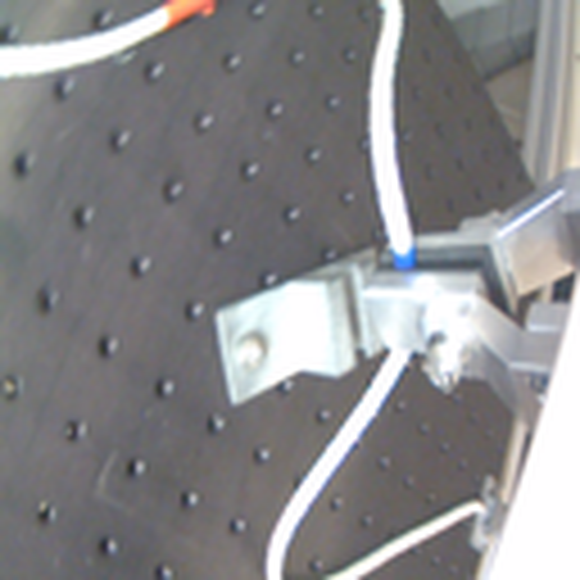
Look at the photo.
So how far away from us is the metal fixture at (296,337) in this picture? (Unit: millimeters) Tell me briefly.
Measured from the camera, the metal fixture at (296,337) is 202 mm away.

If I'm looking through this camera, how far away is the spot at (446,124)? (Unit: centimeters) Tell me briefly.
Looking through the camera, the spot at (446,124) is about 27.8 cm away.

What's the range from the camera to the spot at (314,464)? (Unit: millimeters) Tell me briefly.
The spot at (314,464) is at a depth of 214 mm.

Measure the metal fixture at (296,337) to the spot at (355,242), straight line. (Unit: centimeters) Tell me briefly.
distance from the metal fixture at (296,337) to the spot at (355,242) is roughly 5.2 cm

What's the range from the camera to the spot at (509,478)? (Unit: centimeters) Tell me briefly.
In this image, the depth of the spot at (509,478) is roughly 33.2 cm.

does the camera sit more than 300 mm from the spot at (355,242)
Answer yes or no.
No

